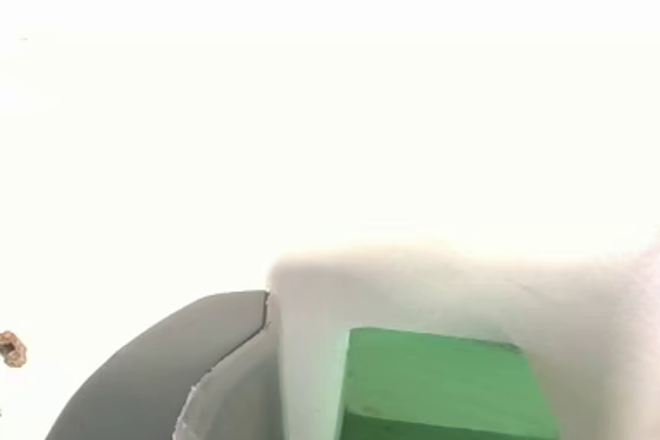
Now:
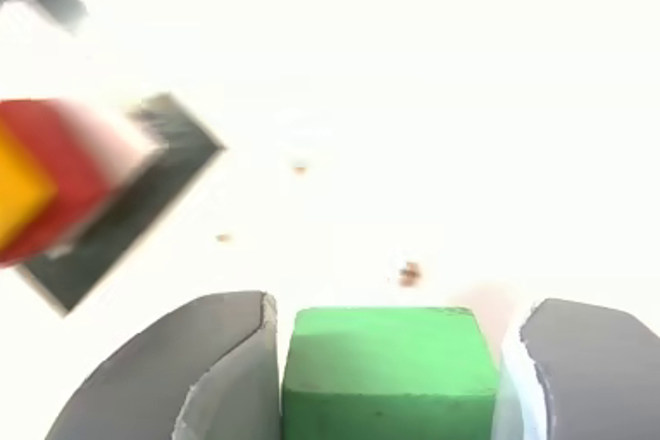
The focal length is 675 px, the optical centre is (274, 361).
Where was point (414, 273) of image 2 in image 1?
[16, 345]
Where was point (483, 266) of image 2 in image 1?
[91, 306]
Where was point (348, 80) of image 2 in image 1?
out of view
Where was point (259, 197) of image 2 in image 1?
out of view
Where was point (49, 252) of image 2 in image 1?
out of view
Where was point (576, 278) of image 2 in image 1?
[219, 279]
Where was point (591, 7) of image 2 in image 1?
out of view
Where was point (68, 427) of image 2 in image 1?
on the gripper
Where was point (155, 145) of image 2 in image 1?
out of view
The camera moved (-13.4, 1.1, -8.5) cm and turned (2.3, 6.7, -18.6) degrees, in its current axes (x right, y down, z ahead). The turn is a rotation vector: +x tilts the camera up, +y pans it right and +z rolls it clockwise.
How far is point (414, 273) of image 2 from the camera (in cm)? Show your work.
In image 1: (16, 345)
Lens distortion: small
With the camera's turn undone = (16, 345) rotated by (-2.3, -6.7, 18.6) degrees = (-61, 273)
Parallax in x = -61 - 414 = -475 px
Pixels from centre = -61 - 274 = -335 px
Depth = (focal length * move right - pixels from centre * move ahead) / parallax = (675 * (-13.4) - (-335) * (-8.5)) / (-475) = (-9045 - 2847.5) / (-475) = -11892.5 / (-475) = 25.0 cm
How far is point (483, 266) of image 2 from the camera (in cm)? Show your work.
In image 1: (91, 306)
Lens distortion: small
With the camera's turn undone = (91, 306) rotated by (-2.3, -6.7, 18.6) degrees = (30, 261)
Parallax in x = 30 - 483 = -453 px
Pixels from centre = 30 - 274 = -244 px
Depth = (focal length * move right - pixels from centre * move ahead) / parallax = (675 * (-13.4) - (-244) * (-8.5)) / (-453) = (-9045 - 2074) / (-453) = -11119 / (-453) = 24.5 cm
